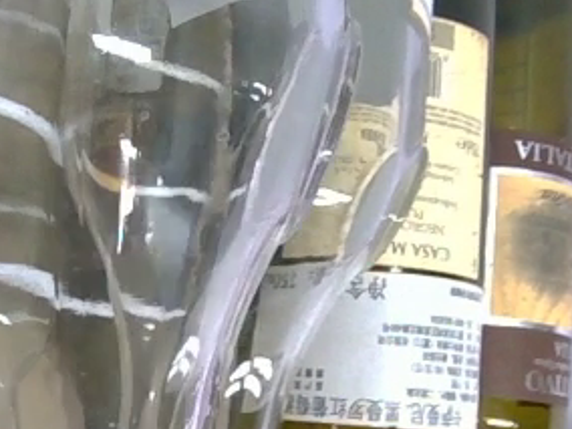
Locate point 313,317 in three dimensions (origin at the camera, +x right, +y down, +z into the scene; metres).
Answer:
(0.006, 0.026, 0.223)

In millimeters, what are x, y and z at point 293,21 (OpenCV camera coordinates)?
(0, -27, 130)

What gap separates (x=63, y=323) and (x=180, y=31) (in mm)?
44

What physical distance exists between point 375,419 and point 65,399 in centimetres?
15.6

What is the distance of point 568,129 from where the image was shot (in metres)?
0.359

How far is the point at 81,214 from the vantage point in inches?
4.47

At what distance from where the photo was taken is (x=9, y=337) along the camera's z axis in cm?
10.9

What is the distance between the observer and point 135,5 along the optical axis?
0.121 m

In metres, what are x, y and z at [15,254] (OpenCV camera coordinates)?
(-0.036, 0.005, 0.111)

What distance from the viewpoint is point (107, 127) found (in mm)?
116

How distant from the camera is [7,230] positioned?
0.111 metres

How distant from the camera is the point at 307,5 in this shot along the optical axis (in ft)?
0.428

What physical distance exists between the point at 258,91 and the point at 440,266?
15.1 centimetres

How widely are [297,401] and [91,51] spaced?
163 mm

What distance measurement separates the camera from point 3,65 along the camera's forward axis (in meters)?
0.114

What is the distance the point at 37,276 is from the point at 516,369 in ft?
0.819

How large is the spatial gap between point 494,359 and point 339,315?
9.2 centimetres

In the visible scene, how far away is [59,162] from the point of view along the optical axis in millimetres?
114

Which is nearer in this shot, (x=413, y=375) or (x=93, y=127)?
(x=93, y=127)
